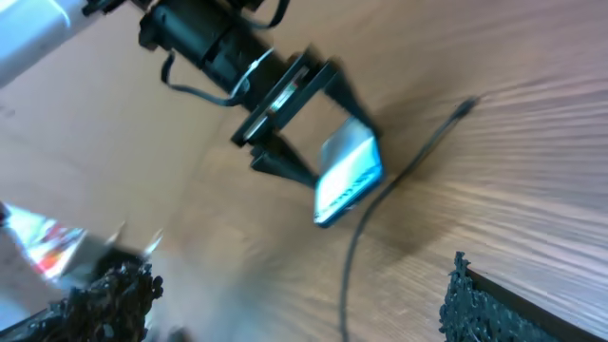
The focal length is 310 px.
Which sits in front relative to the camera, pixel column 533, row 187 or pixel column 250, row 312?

Pixel column 533, row 187

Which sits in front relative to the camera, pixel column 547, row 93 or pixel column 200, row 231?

Pixel column 547, row 93

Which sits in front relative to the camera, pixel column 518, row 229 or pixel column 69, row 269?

Pixel column 518, row 229

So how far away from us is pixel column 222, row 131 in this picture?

36.2 inches

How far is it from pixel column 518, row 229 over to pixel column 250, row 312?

13.7 inches

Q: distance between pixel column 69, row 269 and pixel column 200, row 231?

95.0 inches

